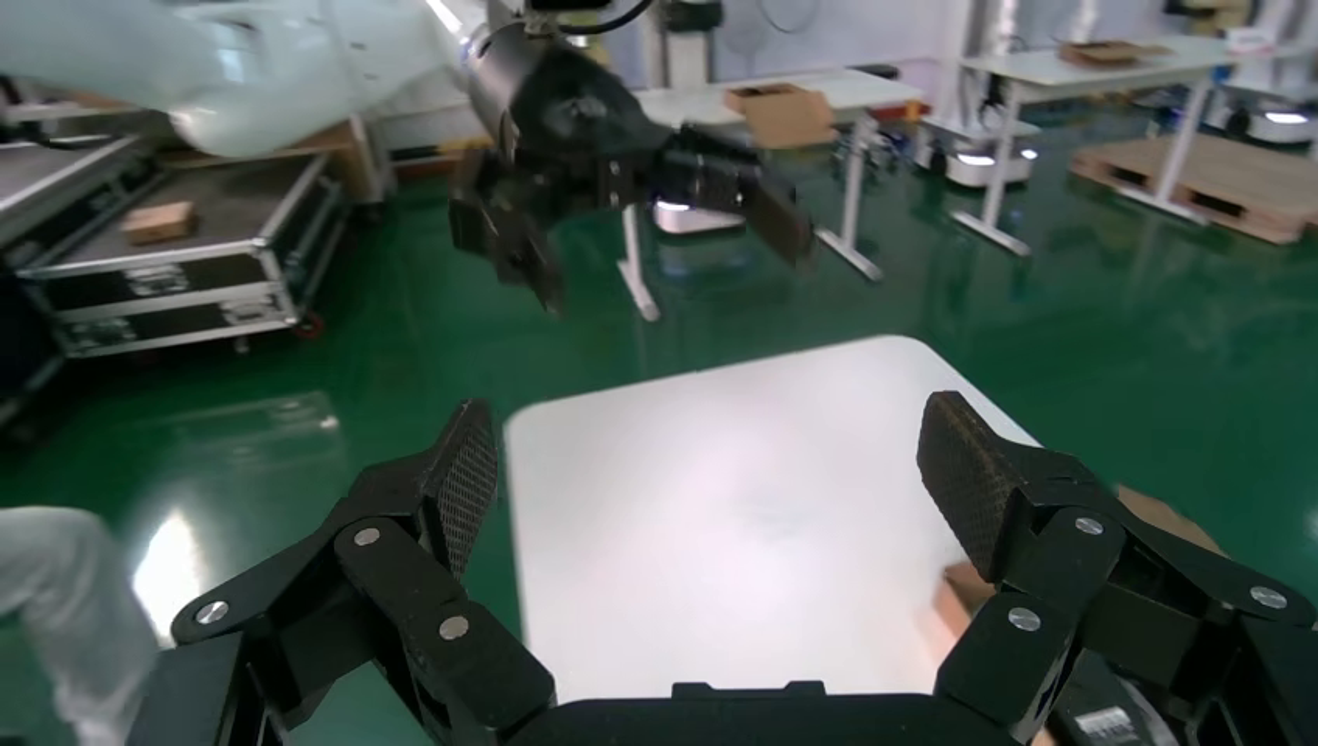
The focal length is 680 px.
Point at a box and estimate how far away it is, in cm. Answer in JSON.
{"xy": [784, 109], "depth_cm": 236.8}
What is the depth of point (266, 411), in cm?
212.5
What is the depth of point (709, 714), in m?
0.068
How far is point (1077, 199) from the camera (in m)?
3.277
